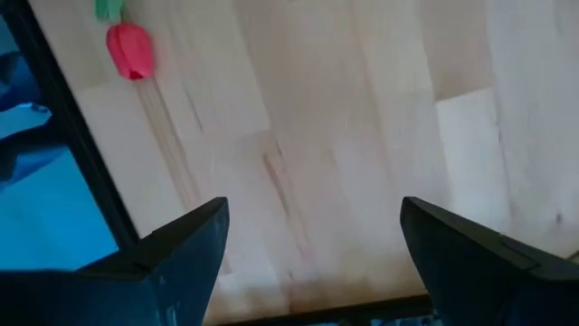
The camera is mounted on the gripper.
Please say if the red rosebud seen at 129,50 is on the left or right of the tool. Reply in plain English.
The lateral correction needed for the red rosebud seen at 129,50 is to the left.
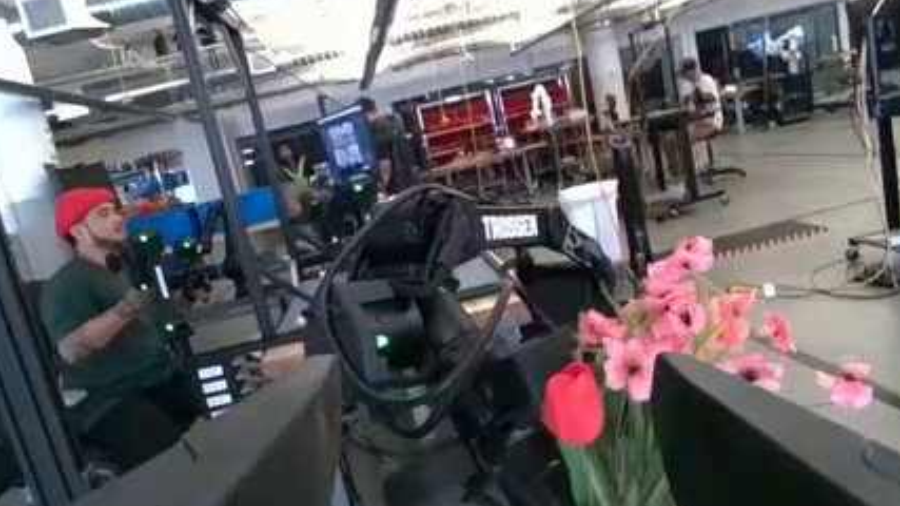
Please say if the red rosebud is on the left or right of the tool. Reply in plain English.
The lateral correction needed for the red rosebud is to the right.
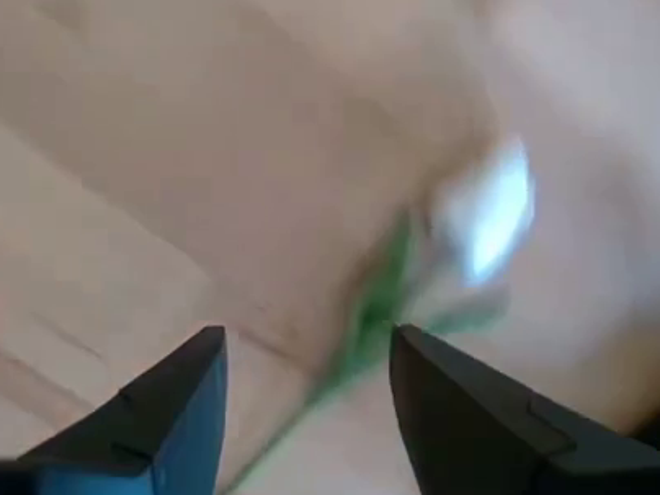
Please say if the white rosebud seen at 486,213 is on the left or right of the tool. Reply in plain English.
The lateral correction needed for the white rosebud seen at 486,213 is to the right.
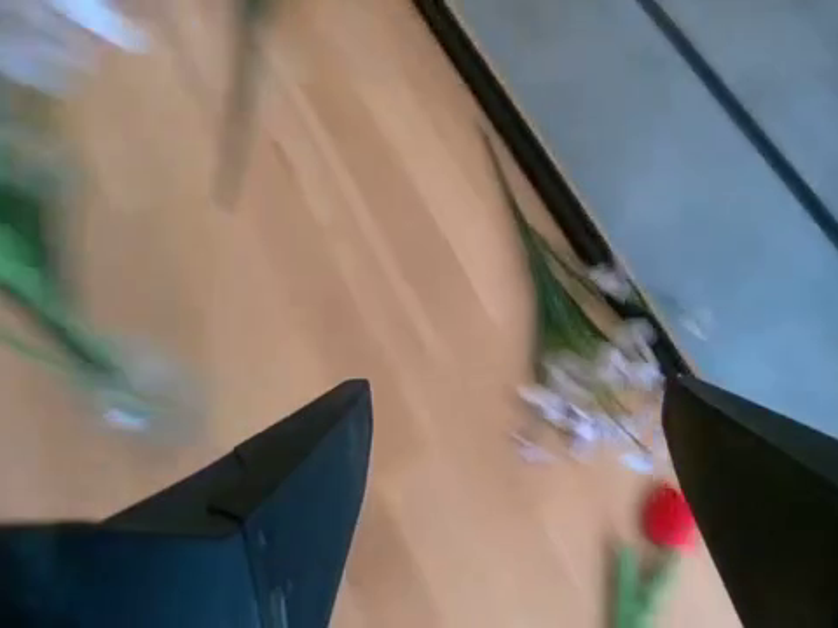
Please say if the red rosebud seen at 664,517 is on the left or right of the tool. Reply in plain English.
The lateral correction needed for the red rosebud seen at 664,517 is to the right.
